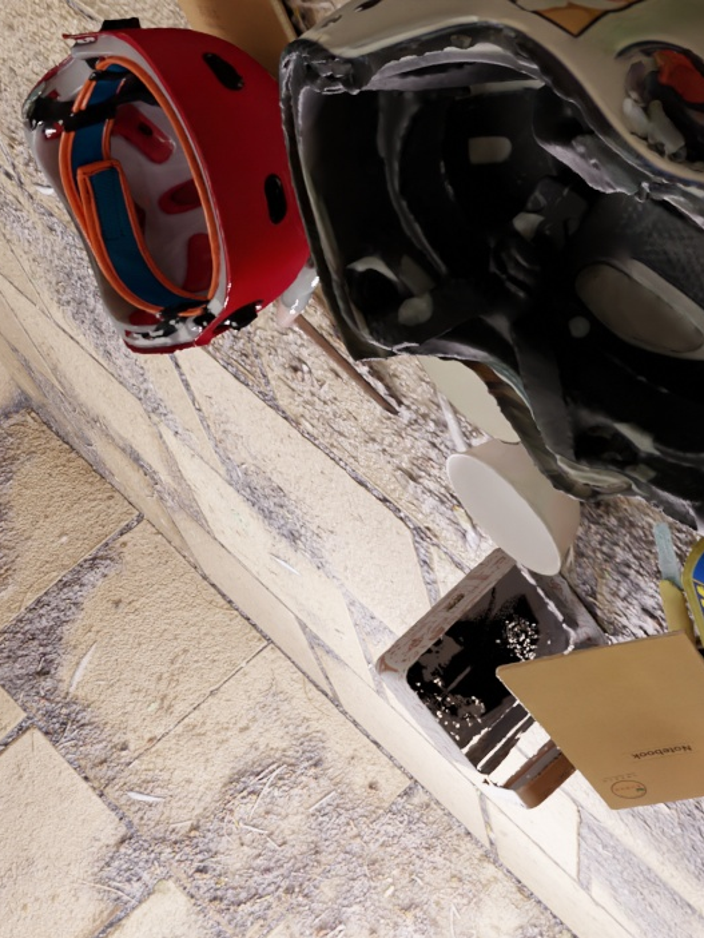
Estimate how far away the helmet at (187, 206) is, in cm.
81.6
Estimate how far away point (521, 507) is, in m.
0.886
